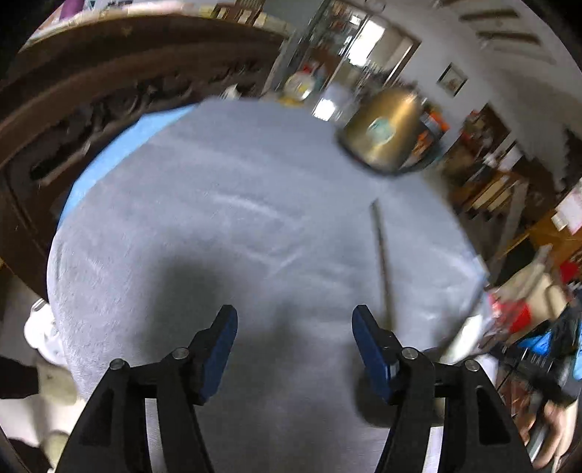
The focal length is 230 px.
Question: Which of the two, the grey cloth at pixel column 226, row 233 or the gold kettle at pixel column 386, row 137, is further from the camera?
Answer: The gold kettle

